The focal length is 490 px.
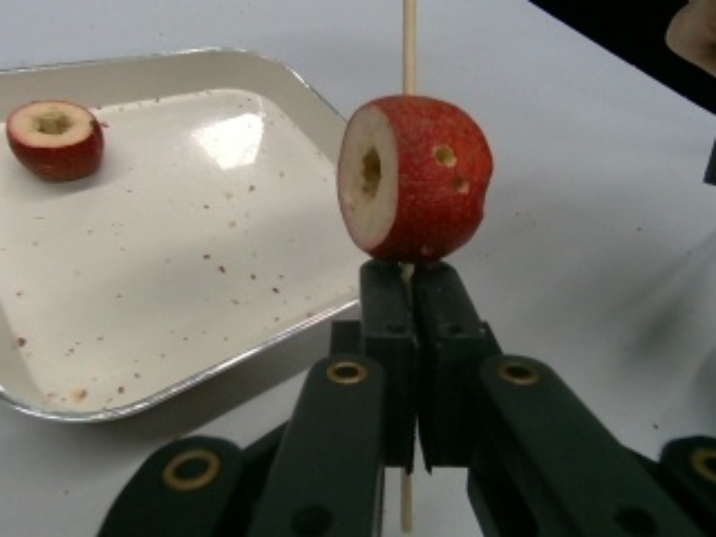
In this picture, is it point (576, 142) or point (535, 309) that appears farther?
point (576, 142)

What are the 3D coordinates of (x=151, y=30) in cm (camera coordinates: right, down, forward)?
(-11.2, -12.9, 26.1)

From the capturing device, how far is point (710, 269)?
243 millimetres

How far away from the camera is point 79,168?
0.169m

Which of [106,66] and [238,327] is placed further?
[106,66]

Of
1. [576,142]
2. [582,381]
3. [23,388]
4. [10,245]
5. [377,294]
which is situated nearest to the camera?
[377,294]

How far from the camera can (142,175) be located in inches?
7.27

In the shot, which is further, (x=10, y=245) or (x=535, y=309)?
(x=535, y=309)

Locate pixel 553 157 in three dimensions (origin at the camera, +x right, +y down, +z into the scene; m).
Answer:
(0.112, -0.063, 0.278)

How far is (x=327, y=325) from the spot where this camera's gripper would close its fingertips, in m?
0.056

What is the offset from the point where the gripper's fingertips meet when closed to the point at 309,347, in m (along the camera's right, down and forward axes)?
(-0.024, 0.018, 0.045)

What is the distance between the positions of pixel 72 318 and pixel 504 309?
0.150 meters

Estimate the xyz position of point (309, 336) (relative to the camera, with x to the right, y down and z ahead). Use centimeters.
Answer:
(-1.6, 2.3, 16.1)

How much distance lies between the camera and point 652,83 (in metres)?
0.394

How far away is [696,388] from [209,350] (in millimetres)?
184

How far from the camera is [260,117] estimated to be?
0.229 metres

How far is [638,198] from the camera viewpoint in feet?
0.891

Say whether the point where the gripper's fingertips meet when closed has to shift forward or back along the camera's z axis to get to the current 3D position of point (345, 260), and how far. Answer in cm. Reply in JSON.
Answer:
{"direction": "forward", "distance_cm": 7.0}

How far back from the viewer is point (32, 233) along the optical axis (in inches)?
6.17

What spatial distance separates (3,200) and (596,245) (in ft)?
0.806

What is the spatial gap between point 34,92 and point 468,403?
8.04 inches

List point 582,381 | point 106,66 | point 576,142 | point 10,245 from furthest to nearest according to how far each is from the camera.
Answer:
point 576,142
point 106,66
point 582,381
point 10,245

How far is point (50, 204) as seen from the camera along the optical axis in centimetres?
16.6

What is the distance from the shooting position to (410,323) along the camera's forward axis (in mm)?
80

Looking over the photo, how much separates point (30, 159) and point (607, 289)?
230 mm

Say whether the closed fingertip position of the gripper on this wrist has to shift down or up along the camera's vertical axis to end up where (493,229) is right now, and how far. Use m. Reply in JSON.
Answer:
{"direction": "up", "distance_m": 0.025}

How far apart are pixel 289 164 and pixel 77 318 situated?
0.348ft
